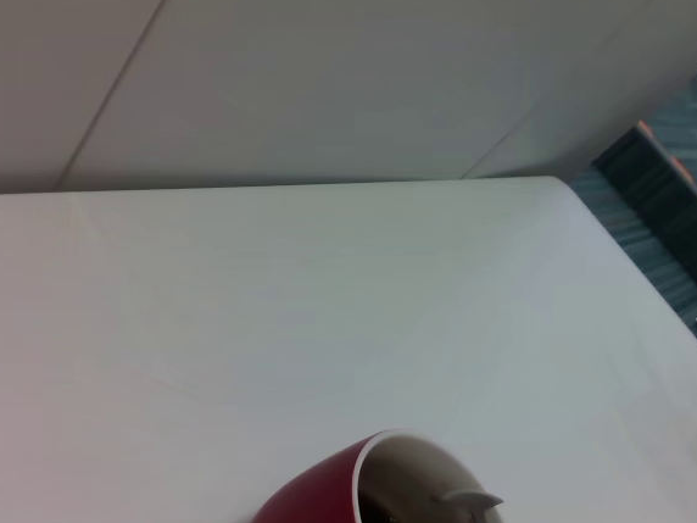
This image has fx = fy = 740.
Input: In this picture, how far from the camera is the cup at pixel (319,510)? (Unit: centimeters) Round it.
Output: That's 27 centimeters.
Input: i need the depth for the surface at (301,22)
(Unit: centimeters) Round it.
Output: 39 centimeters.
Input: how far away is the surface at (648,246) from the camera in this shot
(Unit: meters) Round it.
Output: The surface at (648,246) sits about 3.28 meters away.
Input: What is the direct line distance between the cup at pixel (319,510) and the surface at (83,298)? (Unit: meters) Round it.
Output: Straight line: 0.16 meters.
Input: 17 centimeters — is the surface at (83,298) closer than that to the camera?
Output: No.
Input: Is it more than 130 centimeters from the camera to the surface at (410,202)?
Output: No.
